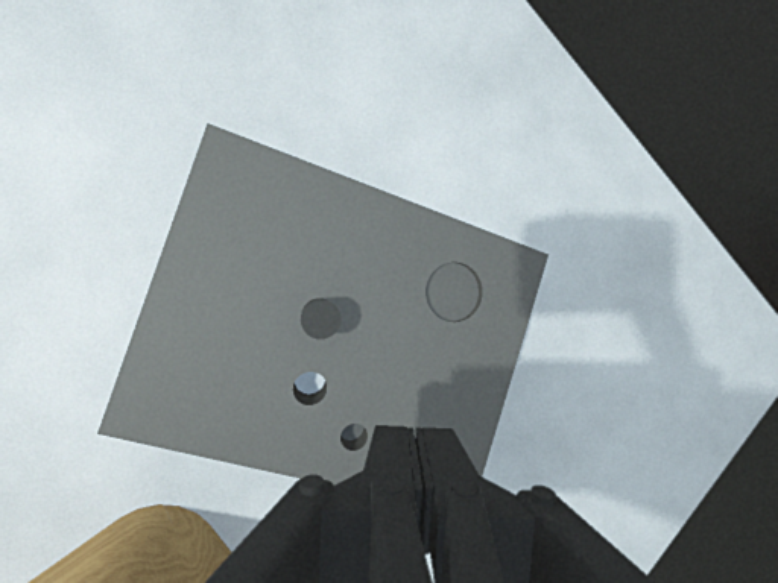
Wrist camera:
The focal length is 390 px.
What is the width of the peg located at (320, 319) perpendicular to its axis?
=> Approximately 0.014m
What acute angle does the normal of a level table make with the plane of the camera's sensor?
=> Approximately 78°
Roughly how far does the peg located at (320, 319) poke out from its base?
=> Approximately 0.016m
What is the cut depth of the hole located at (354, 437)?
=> Approximately 0.011m
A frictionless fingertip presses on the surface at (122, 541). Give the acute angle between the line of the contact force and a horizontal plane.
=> Approximately 0°
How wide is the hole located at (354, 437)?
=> Approximately 0.011m
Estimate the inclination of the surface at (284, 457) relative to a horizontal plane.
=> Approximately 0°
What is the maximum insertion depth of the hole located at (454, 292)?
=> Approximately 0.004m
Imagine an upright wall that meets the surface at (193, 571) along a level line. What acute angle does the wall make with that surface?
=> Approximately 0°
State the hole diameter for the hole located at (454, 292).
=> Approximately 0.025m
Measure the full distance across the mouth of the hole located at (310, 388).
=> Approximately 0.013m
